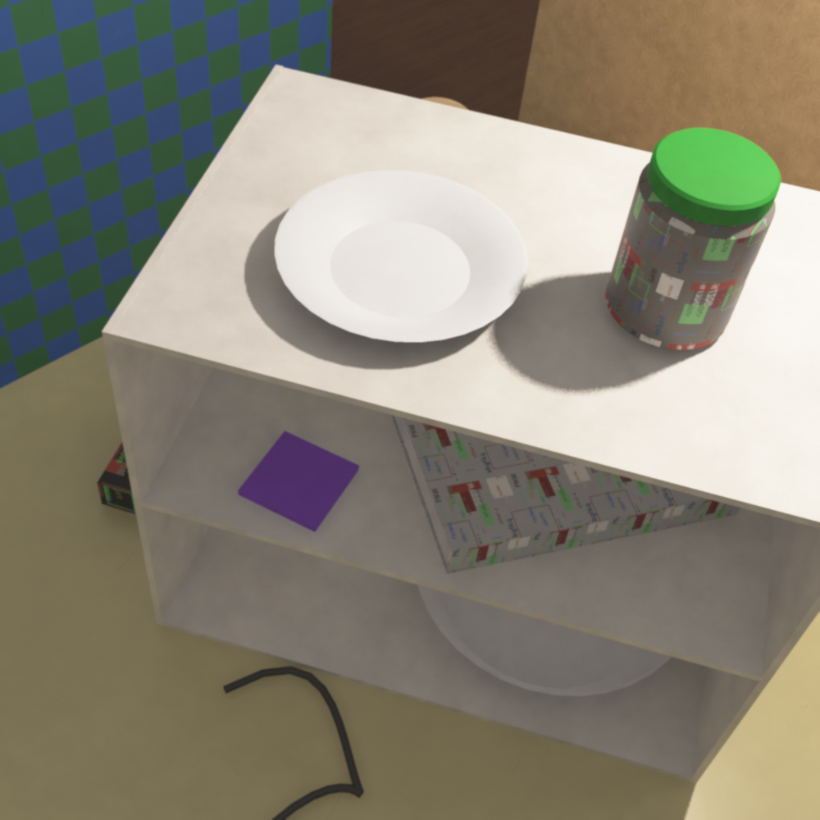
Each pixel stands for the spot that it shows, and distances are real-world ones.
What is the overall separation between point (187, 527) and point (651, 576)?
0.381m

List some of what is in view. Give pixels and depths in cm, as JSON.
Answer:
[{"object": "jar", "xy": [691, 237], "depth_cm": 61.8}]

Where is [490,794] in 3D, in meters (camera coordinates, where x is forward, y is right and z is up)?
(0.860, 0.062, -0.297)

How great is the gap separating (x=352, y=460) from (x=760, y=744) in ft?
1.343

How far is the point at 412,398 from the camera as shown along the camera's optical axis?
649 millimetres

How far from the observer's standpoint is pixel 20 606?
3.054 ft

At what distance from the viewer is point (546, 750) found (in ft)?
2.909

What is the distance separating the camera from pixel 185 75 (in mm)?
1406

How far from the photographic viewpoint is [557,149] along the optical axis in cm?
81.5

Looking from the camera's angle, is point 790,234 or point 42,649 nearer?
point 790,234

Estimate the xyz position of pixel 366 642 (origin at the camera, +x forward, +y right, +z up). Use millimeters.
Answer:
(929, -37, -194)

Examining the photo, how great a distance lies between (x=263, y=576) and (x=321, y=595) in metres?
0.054

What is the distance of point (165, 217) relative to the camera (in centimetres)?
153.8

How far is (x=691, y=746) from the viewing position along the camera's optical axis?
893 millimetres

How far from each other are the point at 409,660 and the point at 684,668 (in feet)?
0.761

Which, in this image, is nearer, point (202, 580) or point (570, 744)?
point (570, 744)

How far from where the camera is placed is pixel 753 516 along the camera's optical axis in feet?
2.723

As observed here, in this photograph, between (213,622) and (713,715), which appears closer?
(713,715)
